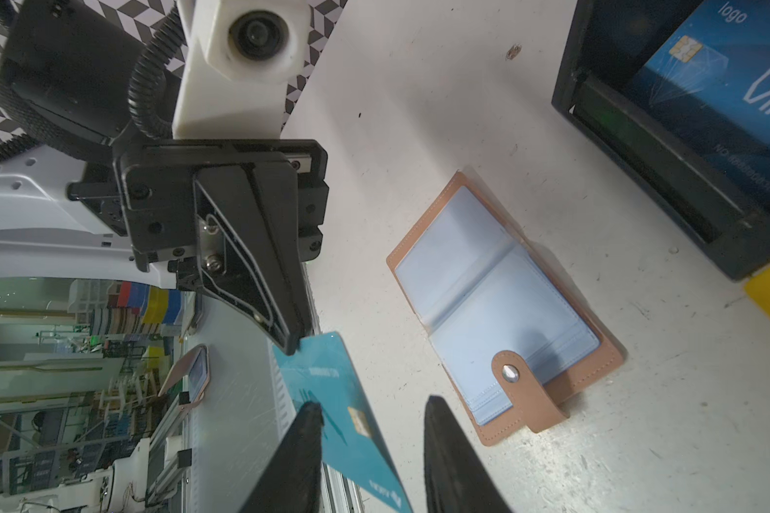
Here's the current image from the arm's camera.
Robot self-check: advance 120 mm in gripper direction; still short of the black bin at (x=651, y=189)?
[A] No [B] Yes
A
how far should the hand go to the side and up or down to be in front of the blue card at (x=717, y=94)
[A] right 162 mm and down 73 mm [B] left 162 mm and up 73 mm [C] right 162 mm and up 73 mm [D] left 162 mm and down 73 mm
C
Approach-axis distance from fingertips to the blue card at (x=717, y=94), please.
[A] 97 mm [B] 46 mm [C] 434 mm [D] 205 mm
A
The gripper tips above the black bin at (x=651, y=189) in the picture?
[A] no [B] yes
A
